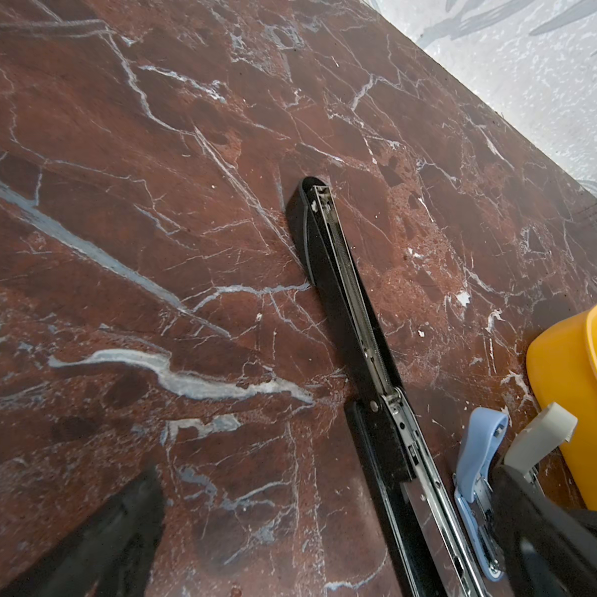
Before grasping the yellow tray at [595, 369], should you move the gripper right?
yes

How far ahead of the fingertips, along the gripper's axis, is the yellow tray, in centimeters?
15.3

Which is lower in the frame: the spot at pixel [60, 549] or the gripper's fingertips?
the spot at pixel [60, 549]

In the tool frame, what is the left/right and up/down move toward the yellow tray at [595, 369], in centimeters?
right by 21.9, then down by 8.3

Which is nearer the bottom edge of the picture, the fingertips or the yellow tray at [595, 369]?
the fingertips

